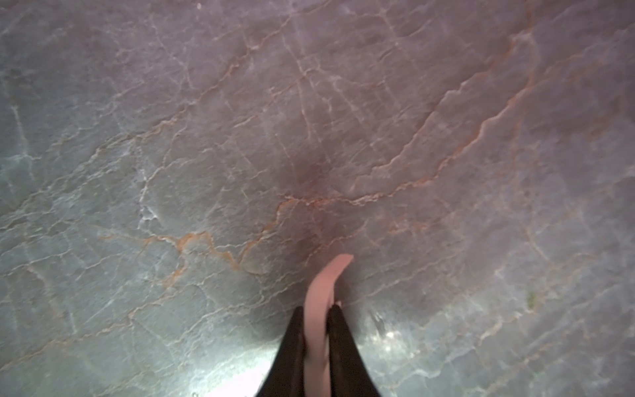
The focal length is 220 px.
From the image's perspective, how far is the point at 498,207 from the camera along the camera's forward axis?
0.107m

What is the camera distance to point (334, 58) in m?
0.105

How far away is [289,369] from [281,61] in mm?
112

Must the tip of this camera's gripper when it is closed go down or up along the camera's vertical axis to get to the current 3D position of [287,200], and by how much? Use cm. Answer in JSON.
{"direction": "up", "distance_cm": 4.7}

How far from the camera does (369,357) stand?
0.105m

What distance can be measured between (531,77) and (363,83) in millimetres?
81

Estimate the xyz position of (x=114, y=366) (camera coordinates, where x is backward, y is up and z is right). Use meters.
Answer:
(-0.101, -0.074, -0.091)

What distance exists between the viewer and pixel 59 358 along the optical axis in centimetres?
10.1

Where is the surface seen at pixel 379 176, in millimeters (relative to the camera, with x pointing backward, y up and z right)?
(-105, 7, 31)

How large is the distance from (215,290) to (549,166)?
0.168m

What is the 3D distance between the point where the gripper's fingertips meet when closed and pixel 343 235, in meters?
0.036

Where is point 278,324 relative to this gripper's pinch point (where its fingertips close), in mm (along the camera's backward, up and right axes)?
(-9, -7, -15)

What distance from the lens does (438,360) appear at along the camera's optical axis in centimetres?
10.6

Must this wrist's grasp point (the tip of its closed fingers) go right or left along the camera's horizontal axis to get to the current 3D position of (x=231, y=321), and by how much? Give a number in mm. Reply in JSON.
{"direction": "left", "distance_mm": 37}

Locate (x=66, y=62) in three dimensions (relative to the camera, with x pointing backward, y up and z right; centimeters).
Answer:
(-10.1, 5.5, -11.2)

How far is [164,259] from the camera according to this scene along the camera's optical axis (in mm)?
102

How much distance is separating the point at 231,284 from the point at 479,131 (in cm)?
13.5

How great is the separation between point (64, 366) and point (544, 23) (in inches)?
10.62

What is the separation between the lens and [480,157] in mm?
106

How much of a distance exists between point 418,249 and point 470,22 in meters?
0.104

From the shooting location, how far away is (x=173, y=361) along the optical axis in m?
0.102

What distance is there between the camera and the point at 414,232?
0.105 metres
